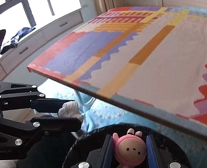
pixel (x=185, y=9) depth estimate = 0.419 m.
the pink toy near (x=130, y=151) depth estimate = 0.104 m.
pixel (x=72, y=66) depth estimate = 0.290 m.
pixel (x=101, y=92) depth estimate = 0.199 m.
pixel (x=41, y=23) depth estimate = 1.616 m.
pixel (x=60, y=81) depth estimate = 0.268 m.
